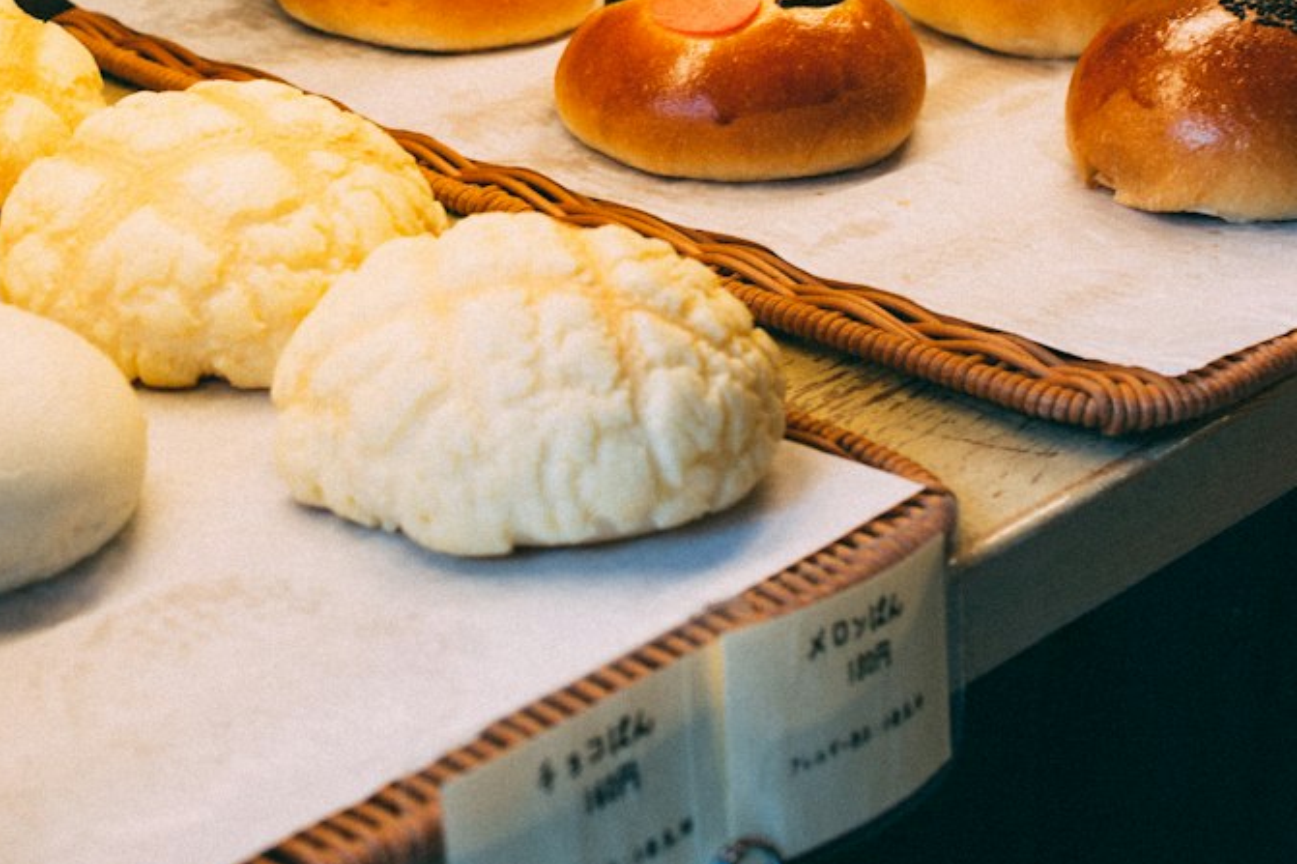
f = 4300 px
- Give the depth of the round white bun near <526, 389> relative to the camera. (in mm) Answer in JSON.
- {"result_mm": 949}
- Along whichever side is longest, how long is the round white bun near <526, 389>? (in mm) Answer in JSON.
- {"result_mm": 113}
